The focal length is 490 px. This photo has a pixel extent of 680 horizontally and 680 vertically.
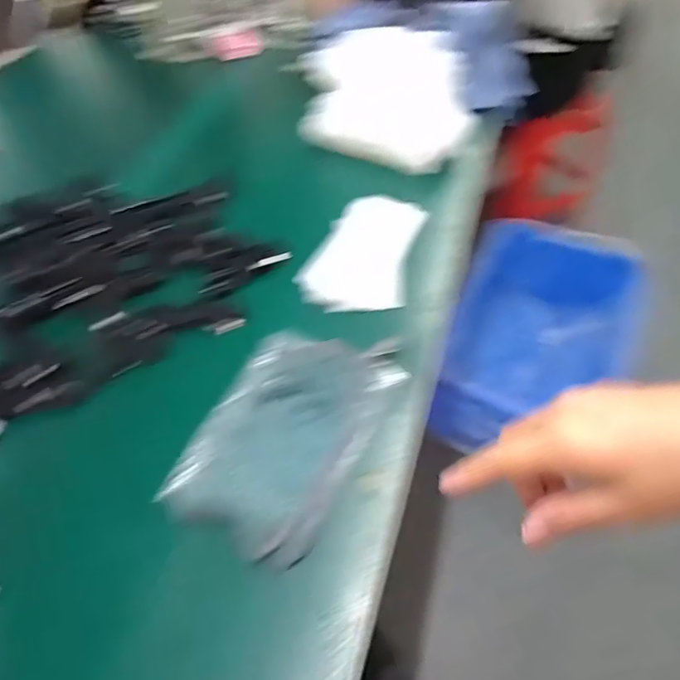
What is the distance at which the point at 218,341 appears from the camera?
0.552m

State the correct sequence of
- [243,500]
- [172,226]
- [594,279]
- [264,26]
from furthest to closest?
[594,279] > [264,26] > [172,226] > [243,500]

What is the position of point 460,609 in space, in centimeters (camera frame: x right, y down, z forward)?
(22.3, 49.8, 90.9)

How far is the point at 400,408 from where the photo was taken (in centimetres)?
48.3

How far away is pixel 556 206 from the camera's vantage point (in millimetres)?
1629

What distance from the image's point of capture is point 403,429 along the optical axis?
47.0 centimetres

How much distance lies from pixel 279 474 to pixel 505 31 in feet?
2.556

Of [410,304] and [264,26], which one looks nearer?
[410,304]

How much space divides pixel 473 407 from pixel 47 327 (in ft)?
2.699

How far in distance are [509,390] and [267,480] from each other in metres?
1.196

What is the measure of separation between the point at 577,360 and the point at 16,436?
4.310 feet

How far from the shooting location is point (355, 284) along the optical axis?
569mm

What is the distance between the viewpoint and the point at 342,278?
576 millimetres

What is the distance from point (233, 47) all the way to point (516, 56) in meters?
0.545

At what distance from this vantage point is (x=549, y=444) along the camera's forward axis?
25.0cm

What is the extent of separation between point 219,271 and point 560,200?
138.6 cm

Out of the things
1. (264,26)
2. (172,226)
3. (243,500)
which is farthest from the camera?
(264,26)

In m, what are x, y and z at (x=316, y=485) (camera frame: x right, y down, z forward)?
(-0.020, 0.126, 0.426)

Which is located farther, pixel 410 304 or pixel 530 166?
pixel 530 166

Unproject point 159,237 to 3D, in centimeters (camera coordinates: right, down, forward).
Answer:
(-23.1, -13.1, 63.1)

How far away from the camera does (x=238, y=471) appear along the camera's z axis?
425 mm

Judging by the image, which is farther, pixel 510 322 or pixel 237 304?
pixel 510 322

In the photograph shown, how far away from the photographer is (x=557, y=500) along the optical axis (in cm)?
26.0
